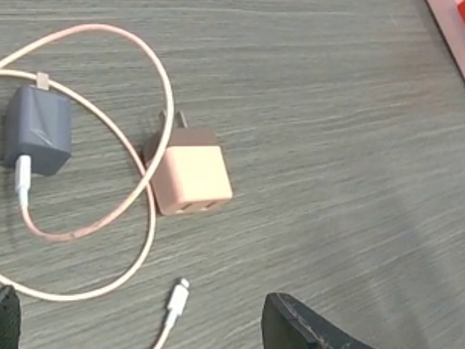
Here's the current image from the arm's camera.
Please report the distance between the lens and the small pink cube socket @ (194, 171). Around 13.2 inches
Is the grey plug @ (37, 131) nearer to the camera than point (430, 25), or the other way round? The grey plug @ (37, 131)
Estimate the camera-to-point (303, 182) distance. Around 17.0 inches
